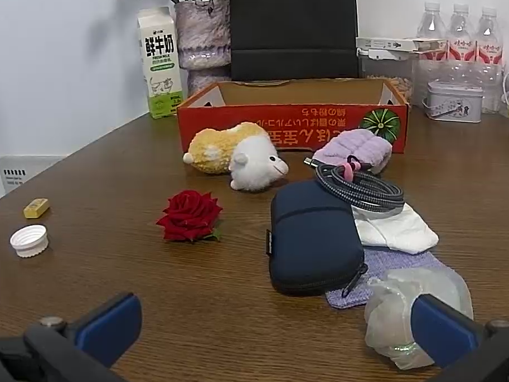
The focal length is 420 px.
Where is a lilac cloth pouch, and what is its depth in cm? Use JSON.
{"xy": [374, 150], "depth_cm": 47.2}
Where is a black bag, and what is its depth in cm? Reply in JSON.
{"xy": [293, 4], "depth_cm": 73.4}
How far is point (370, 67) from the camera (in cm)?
76.2
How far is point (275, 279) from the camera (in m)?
0.298
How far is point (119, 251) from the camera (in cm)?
36.8
